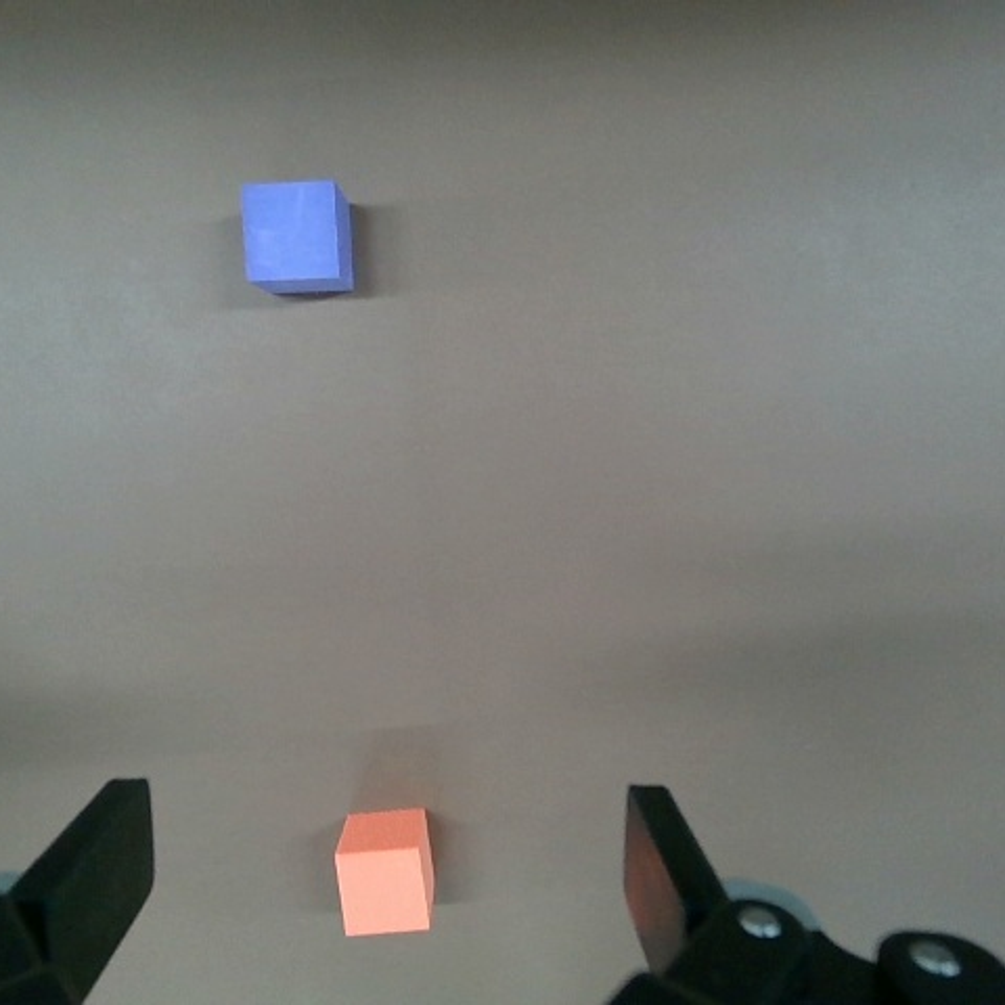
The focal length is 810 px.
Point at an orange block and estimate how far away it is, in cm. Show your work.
Position in the image: (386, 872)
Opposite edges: (380, 810), (389, 933)
Apparent span = sqrt((389 - 380)^2 + (933 - 810)^2) = 123 px
Real span: about 8.5 cm
Depth = focal length * real span / apparent span = 810 * 8.5 / 123 = 56.0 cm
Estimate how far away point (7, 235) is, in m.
0.572
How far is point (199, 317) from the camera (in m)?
0.577
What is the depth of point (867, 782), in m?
0.610
